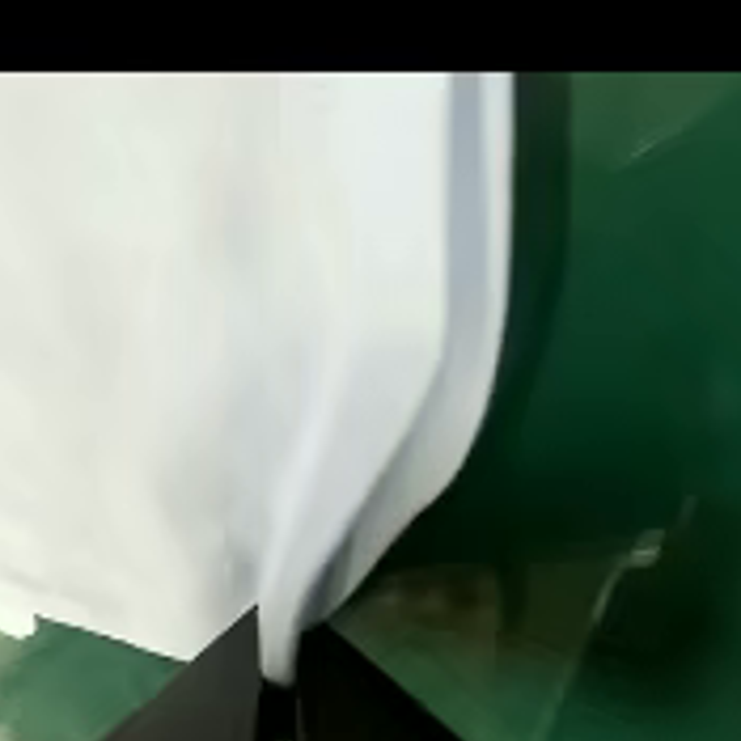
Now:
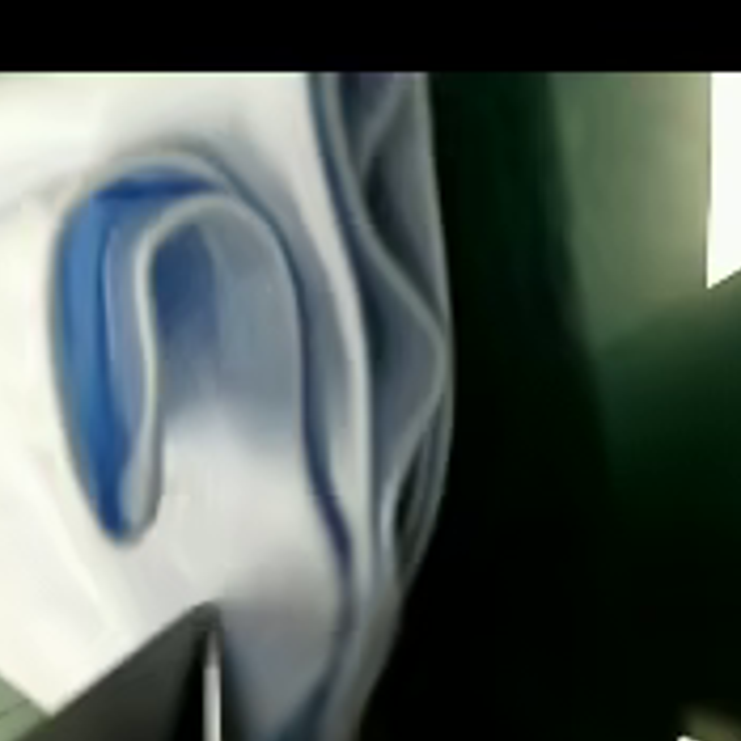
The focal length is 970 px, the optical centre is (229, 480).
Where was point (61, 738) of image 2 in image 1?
on the gripper
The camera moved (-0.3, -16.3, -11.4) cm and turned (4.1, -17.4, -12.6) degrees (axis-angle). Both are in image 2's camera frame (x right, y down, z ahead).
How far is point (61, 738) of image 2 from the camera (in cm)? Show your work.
Match in image 1: it moves with the camera, so can't triangulate
Depth by eye ≈ 11.4 cm
